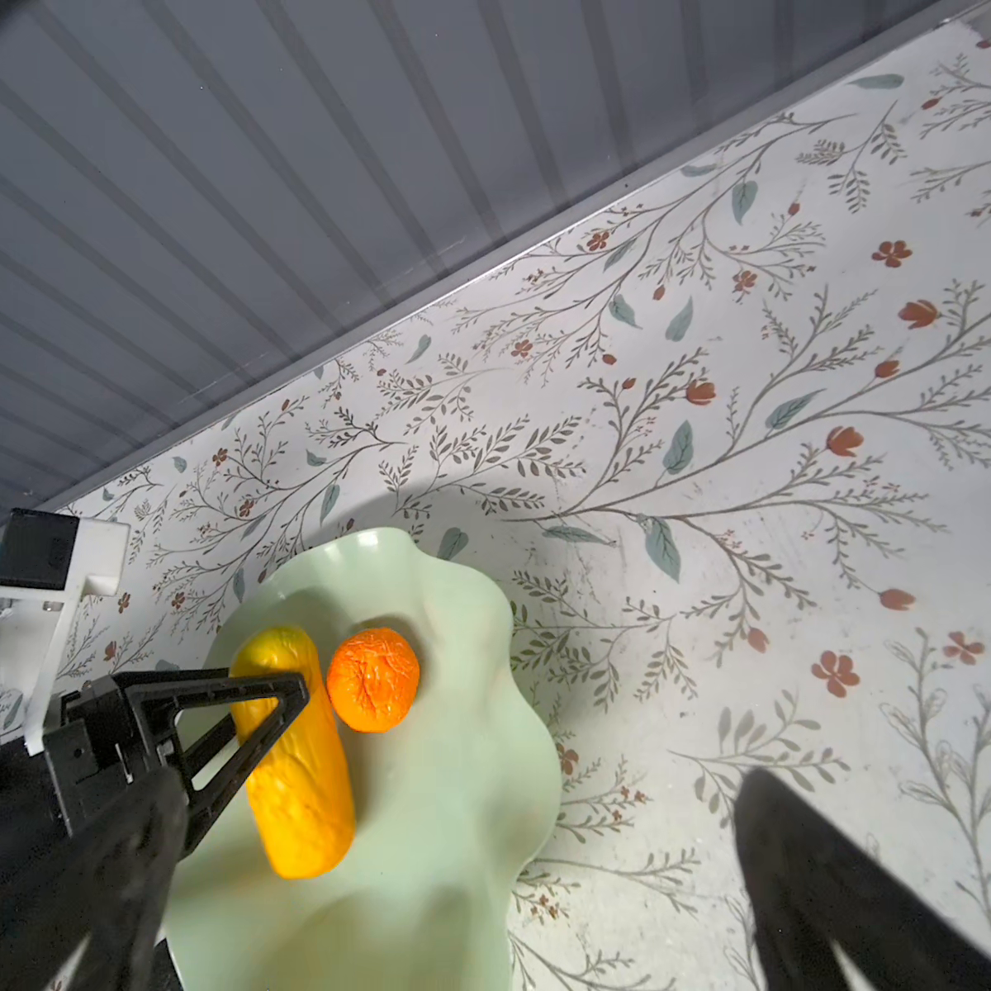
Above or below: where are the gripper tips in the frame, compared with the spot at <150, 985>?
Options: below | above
above
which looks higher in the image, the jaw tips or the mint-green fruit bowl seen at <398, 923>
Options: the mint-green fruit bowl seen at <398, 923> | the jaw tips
the jaw tips
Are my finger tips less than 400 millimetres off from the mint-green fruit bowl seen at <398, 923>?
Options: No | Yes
Yes
